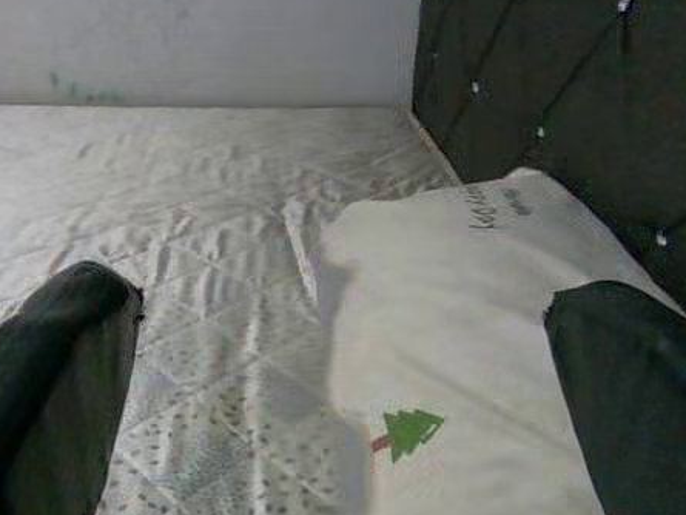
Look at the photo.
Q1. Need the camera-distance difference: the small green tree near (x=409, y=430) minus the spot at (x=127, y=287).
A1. ~35.5 cm

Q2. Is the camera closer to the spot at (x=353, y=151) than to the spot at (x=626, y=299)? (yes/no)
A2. No

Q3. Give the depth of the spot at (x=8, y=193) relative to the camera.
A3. ~100.4 cm

